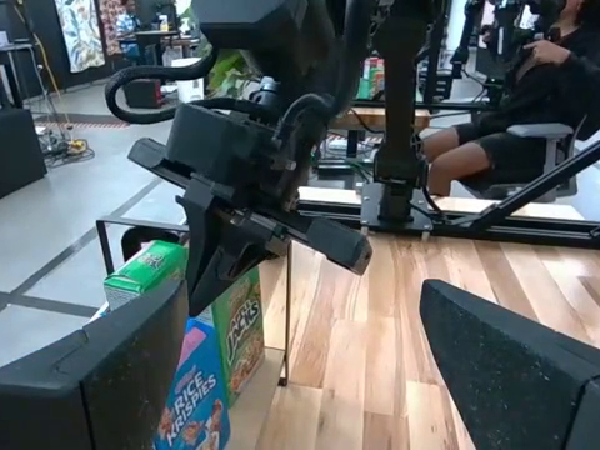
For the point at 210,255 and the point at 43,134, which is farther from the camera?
the point at 43,134

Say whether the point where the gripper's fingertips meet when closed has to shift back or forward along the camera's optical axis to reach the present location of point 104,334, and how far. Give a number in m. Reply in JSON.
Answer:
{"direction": "back", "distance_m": 0.041}

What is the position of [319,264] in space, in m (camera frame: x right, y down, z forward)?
(0.030, 0.064, 0.660)

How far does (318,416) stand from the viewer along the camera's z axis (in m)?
0.41

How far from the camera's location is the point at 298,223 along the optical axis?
0.25 metres

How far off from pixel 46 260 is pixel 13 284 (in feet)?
0.72

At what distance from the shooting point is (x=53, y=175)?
319.5 cm

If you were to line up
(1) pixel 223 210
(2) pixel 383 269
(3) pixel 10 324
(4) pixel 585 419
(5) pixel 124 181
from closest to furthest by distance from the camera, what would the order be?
(4) pixel 585 419 < (1) pixel 223 210 < (2) pixel 383 269 < (3) pixel 10 324 < (5) pixel 124 181

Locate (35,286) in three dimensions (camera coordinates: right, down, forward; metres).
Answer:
(-1.293, 0.302, 1.880)

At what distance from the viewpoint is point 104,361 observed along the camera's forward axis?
0.06 metres

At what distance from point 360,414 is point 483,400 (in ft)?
1.20

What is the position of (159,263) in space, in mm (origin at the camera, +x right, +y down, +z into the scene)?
(-125, 34, 351)

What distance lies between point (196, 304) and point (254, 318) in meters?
0.11

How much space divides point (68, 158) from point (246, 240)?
3973 mm

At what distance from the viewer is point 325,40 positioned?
9.84 inches

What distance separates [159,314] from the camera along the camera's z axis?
81 mm

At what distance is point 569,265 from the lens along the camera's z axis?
0.66 m

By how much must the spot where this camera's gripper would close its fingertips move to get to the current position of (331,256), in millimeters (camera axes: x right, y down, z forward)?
(16, -1, 129)

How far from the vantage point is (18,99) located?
341.1cm

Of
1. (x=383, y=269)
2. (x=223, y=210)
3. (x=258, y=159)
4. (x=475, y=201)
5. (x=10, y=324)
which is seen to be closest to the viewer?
(x=258, y=159)

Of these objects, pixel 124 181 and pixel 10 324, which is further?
pixel 124 181

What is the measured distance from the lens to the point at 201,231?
27.0 centimetres

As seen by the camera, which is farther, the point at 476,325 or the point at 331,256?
the point at 331,256

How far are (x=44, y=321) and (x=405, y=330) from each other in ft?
5.61

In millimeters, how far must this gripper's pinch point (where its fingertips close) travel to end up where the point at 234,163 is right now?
128

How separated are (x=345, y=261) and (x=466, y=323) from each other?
0.488 ft

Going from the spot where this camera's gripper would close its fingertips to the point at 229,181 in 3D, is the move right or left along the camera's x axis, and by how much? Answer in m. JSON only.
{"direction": "left", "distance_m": 0.043}
